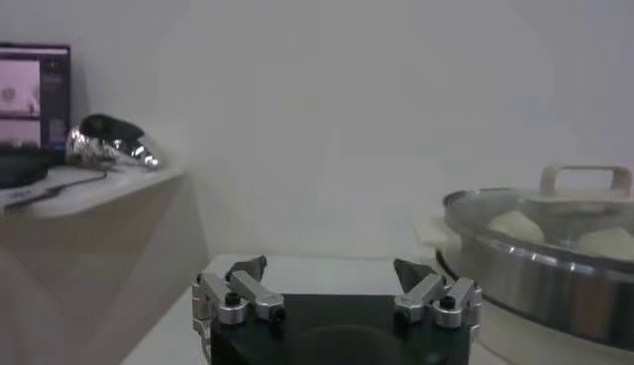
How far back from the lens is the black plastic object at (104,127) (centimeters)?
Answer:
66.1cm
